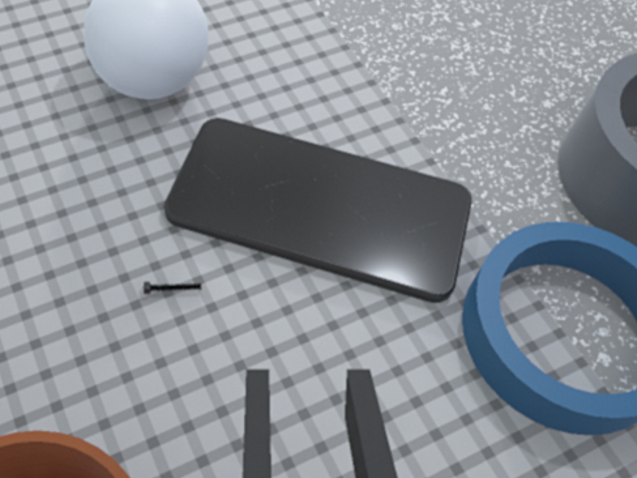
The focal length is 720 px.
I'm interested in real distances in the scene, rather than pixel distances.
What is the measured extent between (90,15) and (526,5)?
0.920ft

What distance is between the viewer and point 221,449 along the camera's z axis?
0.306 metres

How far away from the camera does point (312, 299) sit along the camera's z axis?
349 mm

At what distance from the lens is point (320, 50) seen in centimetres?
44.0

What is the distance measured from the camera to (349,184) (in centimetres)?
37.8

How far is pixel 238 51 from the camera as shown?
0.432 meters

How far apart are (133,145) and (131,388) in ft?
0.452

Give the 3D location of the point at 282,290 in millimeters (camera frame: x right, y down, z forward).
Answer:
(-18, 25, 350)

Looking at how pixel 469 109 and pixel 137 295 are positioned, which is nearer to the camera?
pixel 137 295

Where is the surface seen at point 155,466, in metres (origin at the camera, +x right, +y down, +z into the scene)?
(-0.068, 0.095, 0.299)

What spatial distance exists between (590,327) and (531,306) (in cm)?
2.8

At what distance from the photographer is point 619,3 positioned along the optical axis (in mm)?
491

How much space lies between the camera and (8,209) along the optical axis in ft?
1.169

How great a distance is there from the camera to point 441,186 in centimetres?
38.4

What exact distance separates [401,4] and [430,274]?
0.204m
